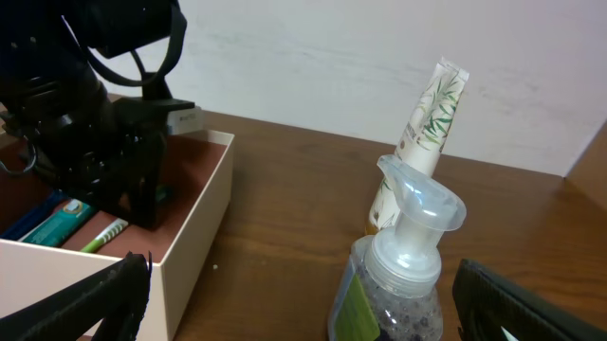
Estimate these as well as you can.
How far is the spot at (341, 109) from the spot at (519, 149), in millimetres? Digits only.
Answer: 369
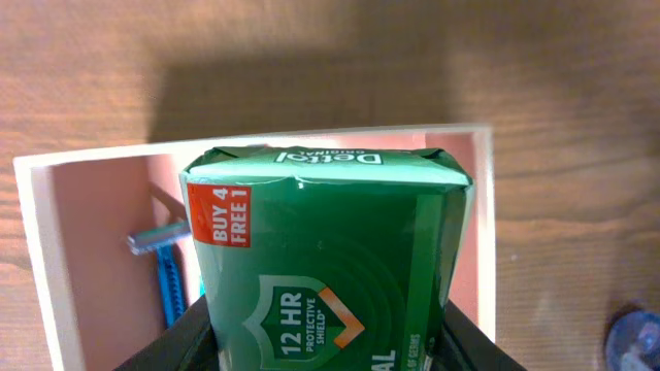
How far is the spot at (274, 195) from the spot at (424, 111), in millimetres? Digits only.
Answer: 180
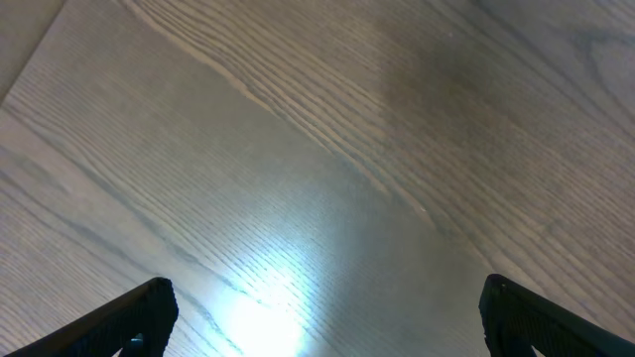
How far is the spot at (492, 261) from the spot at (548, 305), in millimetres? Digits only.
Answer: 317
